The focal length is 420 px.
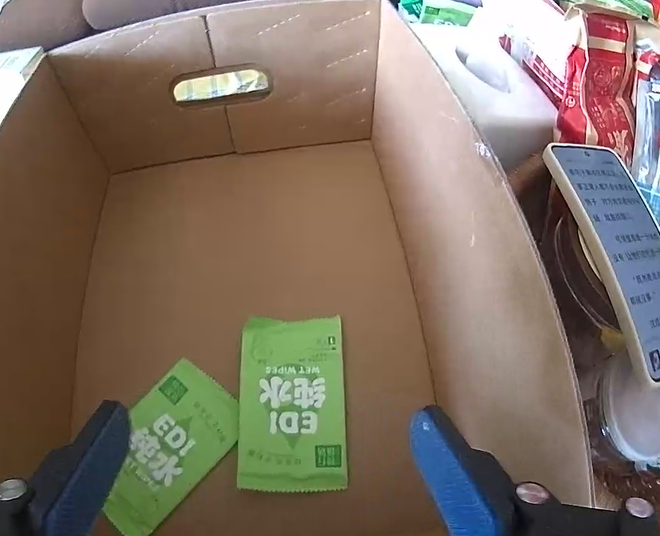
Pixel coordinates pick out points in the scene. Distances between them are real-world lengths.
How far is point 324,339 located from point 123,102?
25.4cm

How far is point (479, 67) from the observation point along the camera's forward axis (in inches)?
13.27

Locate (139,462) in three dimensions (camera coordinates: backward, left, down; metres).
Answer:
(-0.232, 0.123, 0.129)

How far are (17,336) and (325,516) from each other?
0.22 metres

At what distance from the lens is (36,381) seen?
8.18 inches

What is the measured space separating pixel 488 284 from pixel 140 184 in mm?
314

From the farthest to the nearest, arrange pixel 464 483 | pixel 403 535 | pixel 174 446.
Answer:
pixel 174 446 > pixel 403 535 > pixel 464 483

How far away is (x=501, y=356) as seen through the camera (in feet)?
0.59

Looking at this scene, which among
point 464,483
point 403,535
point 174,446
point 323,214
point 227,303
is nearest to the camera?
point 464,483

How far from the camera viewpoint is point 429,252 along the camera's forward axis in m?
0.27

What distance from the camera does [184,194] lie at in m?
0.35

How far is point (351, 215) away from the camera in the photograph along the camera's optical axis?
13.51 inches

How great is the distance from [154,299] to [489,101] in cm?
31.6

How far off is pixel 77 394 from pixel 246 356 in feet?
0.43

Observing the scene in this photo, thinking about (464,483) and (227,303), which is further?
(227,303)

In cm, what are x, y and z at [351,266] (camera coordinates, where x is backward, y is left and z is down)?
(-31.9, -1.7, -0.1)

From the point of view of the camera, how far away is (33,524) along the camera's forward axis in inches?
2.03

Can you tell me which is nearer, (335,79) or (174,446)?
(174,446)

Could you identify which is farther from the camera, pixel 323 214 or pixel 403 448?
pixel 323 214

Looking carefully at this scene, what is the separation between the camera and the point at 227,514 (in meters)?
0.22

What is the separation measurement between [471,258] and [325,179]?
0.612ft

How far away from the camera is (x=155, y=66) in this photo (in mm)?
280

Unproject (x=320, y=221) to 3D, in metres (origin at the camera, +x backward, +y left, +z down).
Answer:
(-0.339, 0.007, -0.038)
